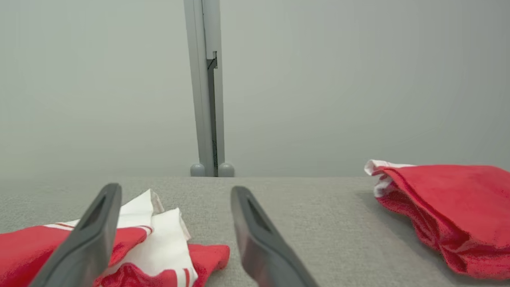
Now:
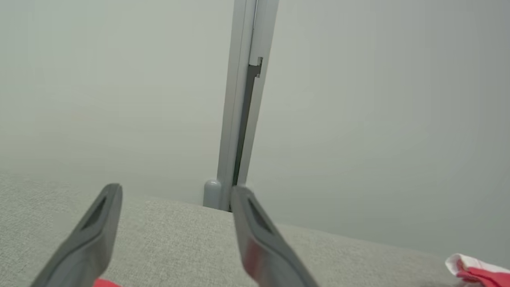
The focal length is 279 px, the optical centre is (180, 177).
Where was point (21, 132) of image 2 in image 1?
[19, 154]
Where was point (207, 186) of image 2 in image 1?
[192, 169]
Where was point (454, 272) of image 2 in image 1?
[370, 173]
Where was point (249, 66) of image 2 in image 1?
[207, 60]
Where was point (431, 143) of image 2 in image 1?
[367, 96]
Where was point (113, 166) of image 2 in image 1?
[107, 169]
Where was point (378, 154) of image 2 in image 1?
[327, 114]
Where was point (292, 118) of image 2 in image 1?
[251, 96]
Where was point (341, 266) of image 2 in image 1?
[294, 191]
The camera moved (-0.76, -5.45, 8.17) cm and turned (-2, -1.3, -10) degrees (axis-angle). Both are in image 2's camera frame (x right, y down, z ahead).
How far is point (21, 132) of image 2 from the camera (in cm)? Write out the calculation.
Match in image 1: (19, 154)
Lens distortion: small
Corrected for the turn = (19, 154) rotated by (2, 1.3, 10) degrees = (34, 118)
Shift in y = 118 - 132 = -14 px
Pixels from centre = 118 - 177 = -59 px
Depth = (focal length × move down - pixels from centre × move ahead) / shift = (279 × (-5.45) - (-59) × 8.17) / (-14) = (-1520.55 - (-482.03)) / (-14) = -1038.52 / (-14) = 74.2 cm
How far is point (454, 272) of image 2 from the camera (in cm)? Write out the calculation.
Match in image 1: (370, 173)
Lens distortion: too large to triangulate
Depth by eye ≈ 21.4 cm
